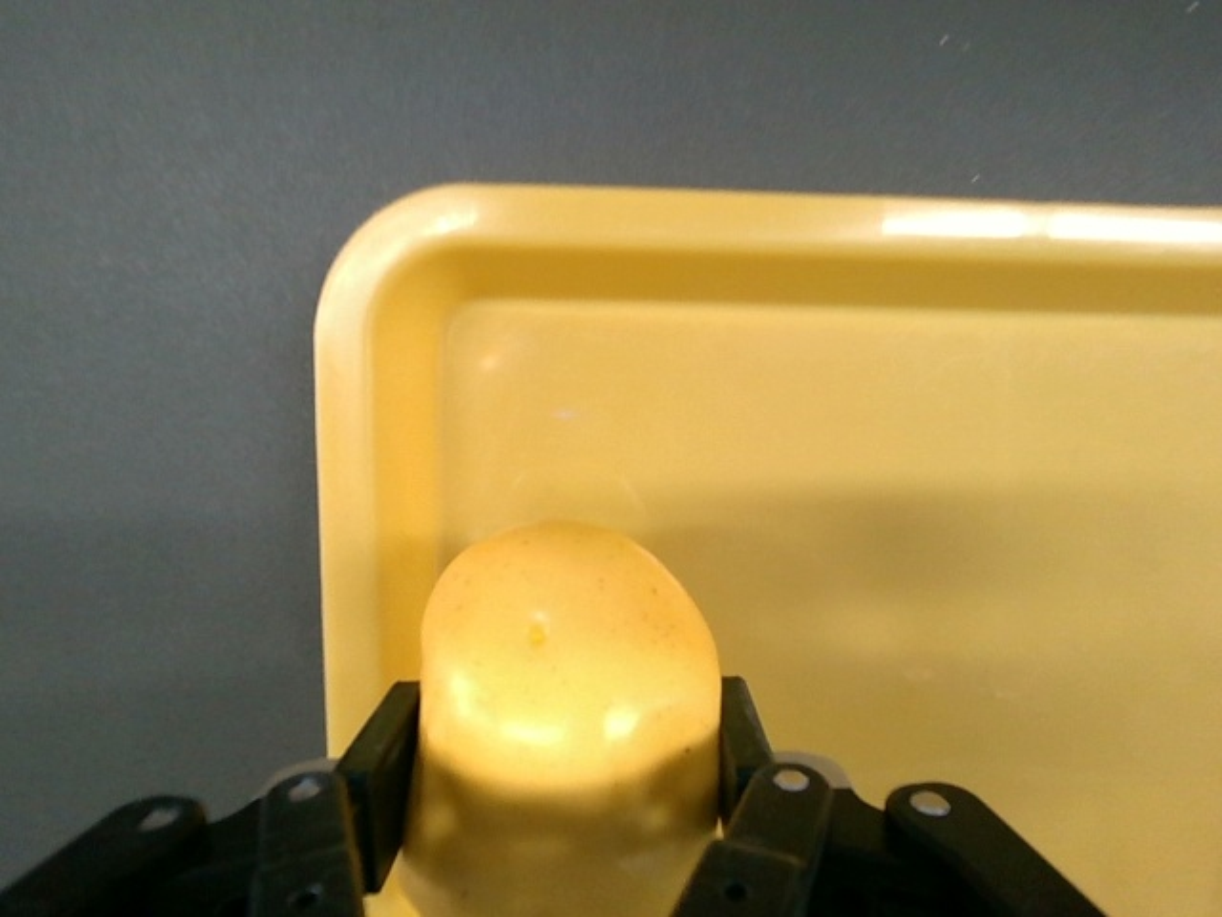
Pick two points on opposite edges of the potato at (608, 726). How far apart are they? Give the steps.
Actual span: about 5.6 cm
Edges: (418, 715), (719, 733)
Span in pixels = sqrt((719 - 418)^2 + (733 - 715)^2) = 302 px
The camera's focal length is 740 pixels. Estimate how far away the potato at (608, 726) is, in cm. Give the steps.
Depth = focal length * actual span / span in pixels = 740 * 5.6 / 302 = 13.7 cm
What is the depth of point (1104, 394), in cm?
22.1
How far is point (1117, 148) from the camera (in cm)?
21.5
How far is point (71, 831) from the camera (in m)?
0.22
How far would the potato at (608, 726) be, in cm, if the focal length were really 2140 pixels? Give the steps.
Depth = focal length * actual span / span in pixels = 2140 * 5.6 / 302 = 39.7 cm
